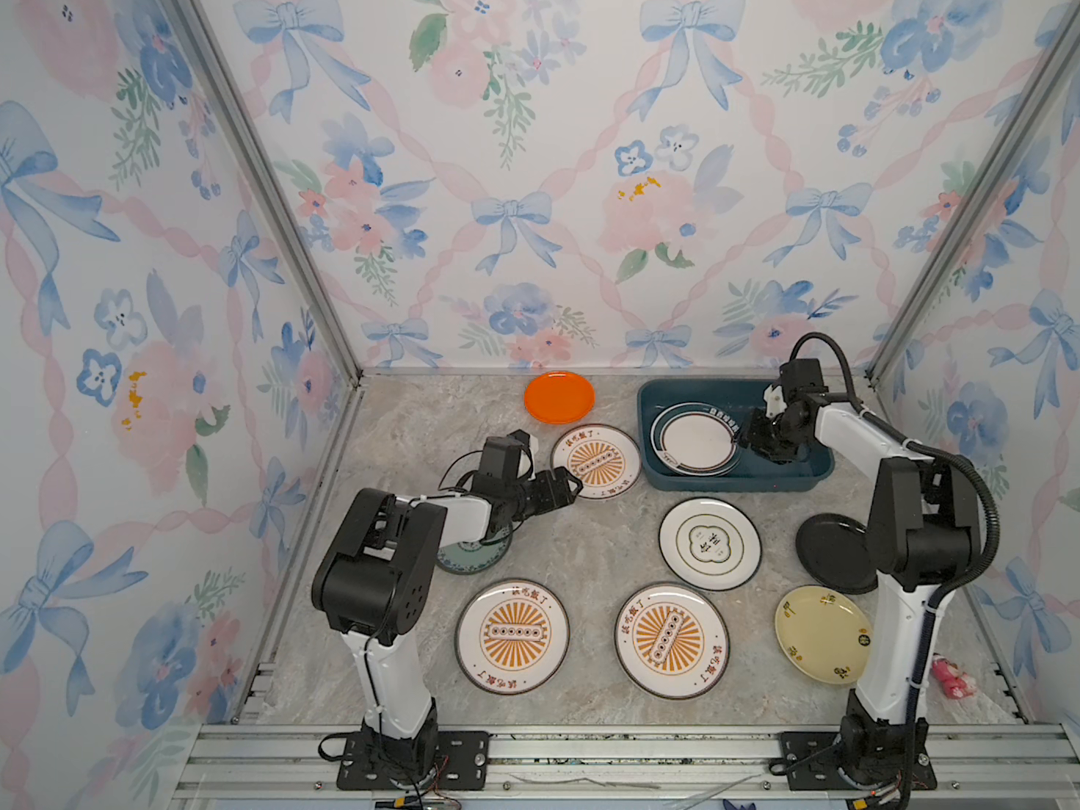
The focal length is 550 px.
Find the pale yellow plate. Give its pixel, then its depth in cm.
(824, 634), 86.2 cm
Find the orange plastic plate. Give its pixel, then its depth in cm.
(553, 397), 118.3 cm
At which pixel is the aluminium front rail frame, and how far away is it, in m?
(545, 783), 0.741 m
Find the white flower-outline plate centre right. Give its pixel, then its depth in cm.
(706, 543), 96.3 cm
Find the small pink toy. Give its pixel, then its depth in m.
(957, 684), 0.793 m
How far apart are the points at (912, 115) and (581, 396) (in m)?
0.744
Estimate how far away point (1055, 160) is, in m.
0.807
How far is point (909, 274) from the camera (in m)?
1.068
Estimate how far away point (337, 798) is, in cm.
73.0
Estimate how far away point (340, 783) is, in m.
0.736
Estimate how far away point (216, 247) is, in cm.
82.1
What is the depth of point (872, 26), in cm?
77.3
